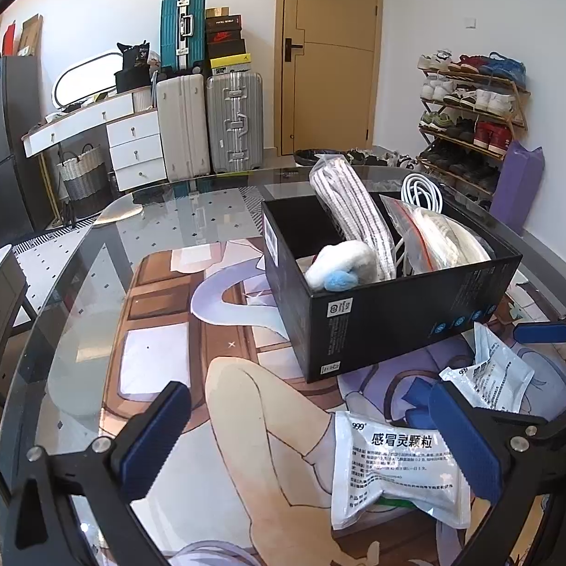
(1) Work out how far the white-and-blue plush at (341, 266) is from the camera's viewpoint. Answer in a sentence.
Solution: The camera is 13.6 centimeters from the white-and-blue plush at (341, 266).
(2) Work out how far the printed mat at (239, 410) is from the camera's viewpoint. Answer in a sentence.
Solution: The camera is 16.0 centimeters from the printed mat at (239, 410).
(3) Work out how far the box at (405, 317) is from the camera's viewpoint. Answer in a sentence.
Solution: The camera is 16.4 centimeters from the box at (405, 317).
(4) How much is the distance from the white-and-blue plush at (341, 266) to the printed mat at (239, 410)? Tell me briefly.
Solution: Somewhere around 10.4 centimeters.
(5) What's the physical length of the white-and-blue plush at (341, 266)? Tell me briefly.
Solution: 3.8 centimeters or so.
